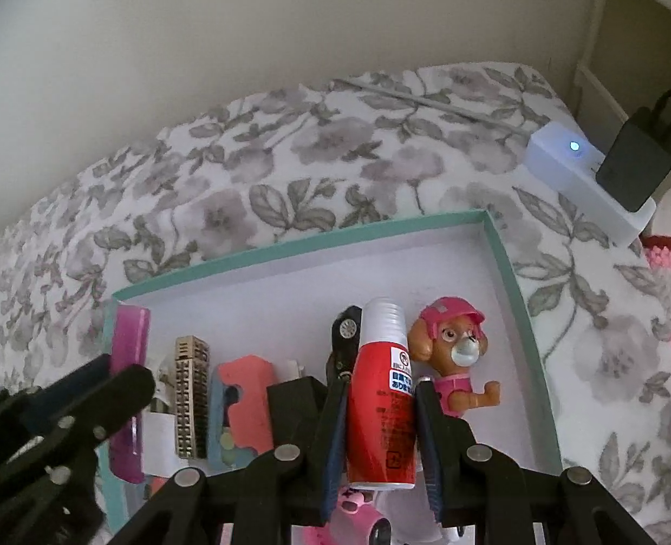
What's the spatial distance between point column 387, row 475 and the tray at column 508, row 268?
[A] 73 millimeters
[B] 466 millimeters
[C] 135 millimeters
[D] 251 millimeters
C
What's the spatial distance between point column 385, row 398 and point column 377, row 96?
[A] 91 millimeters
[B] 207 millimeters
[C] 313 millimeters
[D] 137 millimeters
C
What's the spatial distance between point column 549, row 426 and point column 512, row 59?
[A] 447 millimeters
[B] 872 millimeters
A
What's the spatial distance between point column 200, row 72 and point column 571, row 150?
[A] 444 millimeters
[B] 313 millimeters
A
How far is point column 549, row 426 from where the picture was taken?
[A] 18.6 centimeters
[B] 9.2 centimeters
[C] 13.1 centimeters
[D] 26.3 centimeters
C
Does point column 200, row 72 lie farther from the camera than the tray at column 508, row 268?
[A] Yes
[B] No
A
